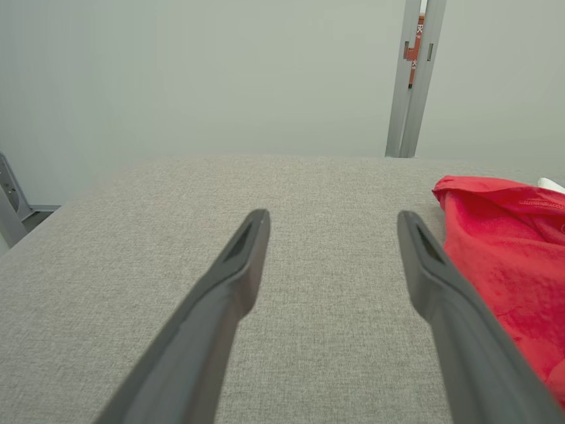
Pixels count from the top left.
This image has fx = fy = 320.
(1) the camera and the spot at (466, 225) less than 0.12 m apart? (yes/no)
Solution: no
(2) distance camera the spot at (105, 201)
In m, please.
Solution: ~0.397 m
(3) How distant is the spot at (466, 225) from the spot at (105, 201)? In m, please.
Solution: ~0.387 m
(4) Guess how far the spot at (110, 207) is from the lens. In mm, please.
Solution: ~383 mm
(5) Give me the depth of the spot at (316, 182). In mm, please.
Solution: ~393 mm
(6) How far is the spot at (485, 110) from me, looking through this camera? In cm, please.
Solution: ~68.9 cm
